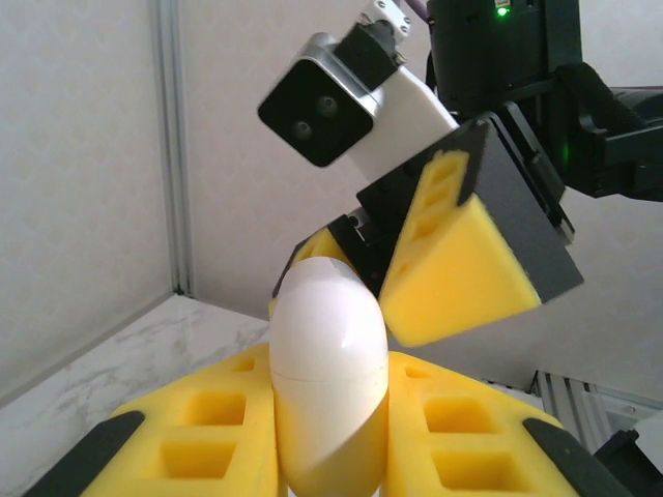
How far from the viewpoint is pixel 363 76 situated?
0.524ft

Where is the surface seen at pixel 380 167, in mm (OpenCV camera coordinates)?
(24, -38, 193)

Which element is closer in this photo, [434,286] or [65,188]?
[434,286]

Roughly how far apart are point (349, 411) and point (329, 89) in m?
0.131

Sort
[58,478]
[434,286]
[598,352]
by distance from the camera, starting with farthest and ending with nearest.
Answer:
1. [598,352]
2. [434,286]
3. [58,478]

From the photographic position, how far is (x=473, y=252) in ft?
0.332

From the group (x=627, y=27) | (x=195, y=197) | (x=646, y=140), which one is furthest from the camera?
(x=195, y=197)

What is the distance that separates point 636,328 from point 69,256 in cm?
89.4

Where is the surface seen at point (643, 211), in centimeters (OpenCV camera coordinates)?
(44.5, -5.1, 56.6)

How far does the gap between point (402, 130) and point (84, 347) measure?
701 millimetres

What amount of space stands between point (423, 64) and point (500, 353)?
19.79 inches

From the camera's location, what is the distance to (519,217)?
0.368 ft

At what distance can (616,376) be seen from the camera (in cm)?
65.8

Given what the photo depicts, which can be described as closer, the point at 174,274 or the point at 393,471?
the point at 393,471

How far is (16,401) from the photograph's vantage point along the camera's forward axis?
0.549 meters

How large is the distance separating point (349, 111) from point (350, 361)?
12.5 centimetres

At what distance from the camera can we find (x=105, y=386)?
586 mm

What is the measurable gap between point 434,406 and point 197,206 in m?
0.828

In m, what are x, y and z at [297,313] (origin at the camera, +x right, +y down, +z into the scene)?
(-0.005, 0.011, 0.066)

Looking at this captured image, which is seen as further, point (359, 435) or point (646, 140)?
point (646, 140)

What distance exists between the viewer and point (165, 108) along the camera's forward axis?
740 millimetres

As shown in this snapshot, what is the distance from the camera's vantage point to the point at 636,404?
63.4 centimetres

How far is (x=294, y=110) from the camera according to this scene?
0.554 feet
